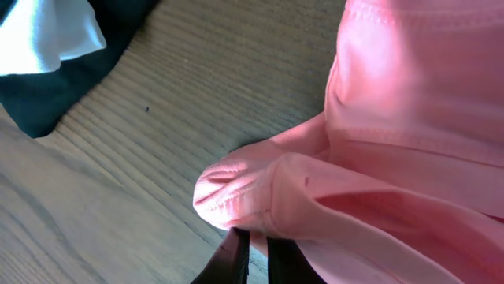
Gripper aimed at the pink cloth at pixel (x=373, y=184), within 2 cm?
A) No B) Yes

A)

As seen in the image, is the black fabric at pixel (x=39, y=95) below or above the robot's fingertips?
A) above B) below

A)

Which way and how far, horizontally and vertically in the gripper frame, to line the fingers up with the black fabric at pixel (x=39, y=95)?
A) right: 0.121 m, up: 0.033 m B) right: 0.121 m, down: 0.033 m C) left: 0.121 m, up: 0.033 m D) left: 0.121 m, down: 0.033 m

C)

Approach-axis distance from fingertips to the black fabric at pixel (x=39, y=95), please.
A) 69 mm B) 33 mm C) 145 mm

A)

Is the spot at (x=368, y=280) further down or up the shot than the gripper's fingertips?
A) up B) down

B)

